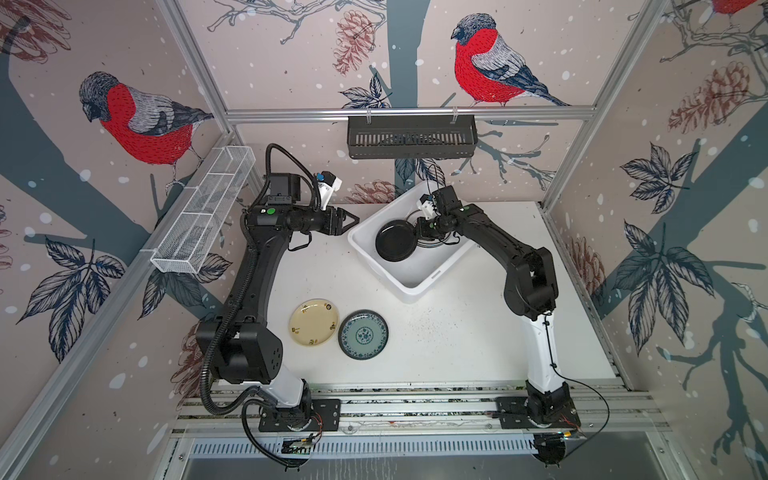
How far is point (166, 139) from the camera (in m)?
0.739
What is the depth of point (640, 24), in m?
0.754
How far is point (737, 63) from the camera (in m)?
0.546
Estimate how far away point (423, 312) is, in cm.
93.6
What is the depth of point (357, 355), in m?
0.841
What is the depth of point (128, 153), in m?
0.635
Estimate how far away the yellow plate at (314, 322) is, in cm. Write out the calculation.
Actual size ≈ 13.7 cm
Edges: (297, 339), (330, 306)
Apparent size = √((330 - 297)² + (339 - 306)²) = 47 px
Focal length ≈ 290 px
Depth = focal length × actual size / apparent size = 290 × 13.7 / 47 = 84.5 cm
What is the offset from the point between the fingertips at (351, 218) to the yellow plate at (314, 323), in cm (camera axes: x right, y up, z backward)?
-13.5, -32.0, -12.7
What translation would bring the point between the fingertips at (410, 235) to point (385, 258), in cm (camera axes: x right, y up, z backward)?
-8.5, -7.5, 1.0
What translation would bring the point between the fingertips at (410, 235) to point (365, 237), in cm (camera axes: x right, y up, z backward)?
-15.3, -0.4, -1.5
